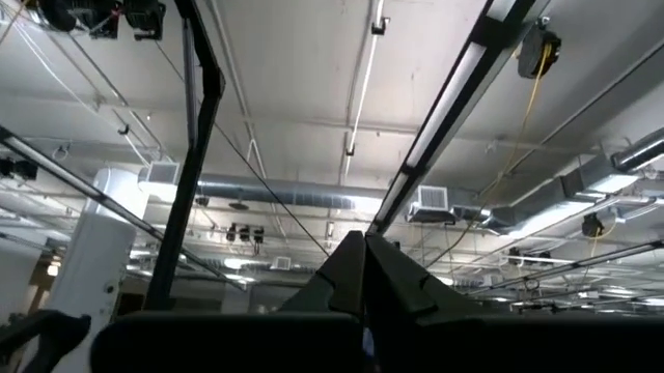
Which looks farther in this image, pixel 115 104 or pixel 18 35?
pixel 115 104

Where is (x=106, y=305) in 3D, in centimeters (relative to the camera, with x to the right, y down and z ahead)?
(-238.6, 124.0, 351.9)

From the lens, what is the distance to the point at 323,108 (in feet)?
8.463

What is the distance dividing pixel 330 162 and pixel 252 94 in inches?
40.88

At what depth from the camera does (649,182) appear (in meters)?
3.127

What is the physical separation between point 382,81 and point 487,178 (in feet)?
6.068

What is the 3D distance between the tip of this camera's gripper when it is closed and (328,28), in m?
2.068

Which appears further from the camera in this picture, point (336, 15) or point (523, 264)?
point (523, 264)

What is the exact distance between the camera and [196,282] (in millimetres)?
5199

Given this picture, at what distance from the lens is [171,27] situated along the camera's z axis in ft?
7.167

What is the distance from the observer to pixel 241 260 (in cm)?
520.9

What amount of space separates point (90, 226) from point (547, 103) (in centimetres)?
463.5

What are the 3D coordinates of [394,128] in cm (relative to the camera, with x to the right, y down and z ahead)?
(50.5, -47.8, 274.2)

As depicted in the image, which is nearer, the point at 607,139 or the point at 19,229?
the point at 607,139

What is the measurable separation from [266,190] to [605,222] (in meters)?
3.781

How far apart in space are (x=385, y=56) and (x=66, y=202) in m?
4.525

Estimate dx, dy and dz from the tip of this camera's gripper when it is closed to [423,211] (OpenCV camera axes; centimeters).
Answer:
(102.8, 25.8, 373.0)

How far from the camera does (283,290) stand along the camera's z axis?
5297mm

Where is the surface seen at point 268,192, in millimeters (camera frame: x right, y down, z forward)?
(-694, 49, 3631)

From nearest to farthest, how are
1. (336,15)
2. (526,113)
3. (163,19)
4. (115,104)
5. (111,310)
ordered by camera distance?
(336,15)
(163,19)
(526,113)
(115,104)
(111,310)

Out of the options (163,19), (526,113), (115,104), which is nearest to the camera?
(163,19)

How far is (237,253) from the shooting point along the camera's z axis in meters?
5.256

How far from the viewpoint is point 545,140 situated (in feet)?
9.299

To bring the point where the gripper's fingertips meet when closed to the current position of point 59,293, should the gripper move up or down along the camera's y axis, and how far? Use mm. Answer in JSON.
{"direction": "down", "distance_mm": 1064}

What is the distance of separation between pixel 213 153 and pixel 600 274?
5708 mm

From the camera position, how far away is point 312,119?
271.7 centimetres

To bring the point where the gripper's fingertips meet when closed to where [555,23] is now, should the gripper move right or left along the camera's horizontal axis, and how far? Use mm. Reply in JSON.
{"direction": "right", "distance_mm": 1257}
